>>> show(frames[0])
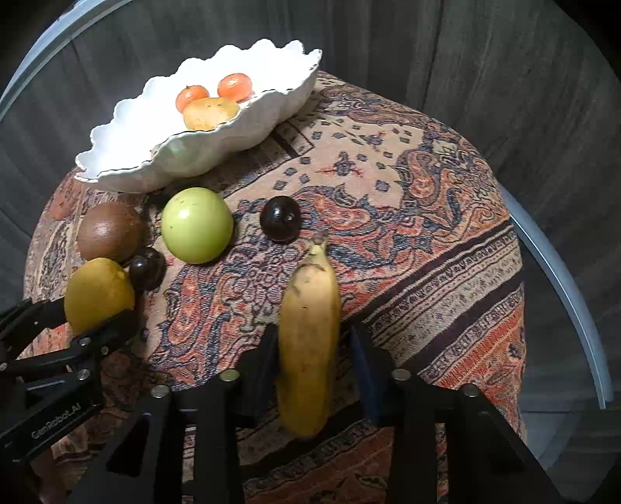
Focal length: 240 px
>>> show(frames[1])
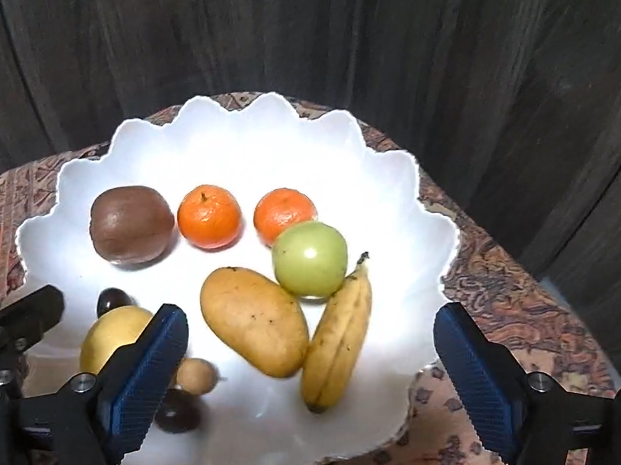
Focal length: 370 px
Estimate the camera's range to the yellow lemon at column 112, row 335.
Roughly 6.5 in.
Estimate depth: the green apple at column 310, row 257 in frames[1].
8.2 in or so.
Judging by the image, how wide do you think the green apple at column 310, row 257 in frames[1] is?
About 1.8 in across.
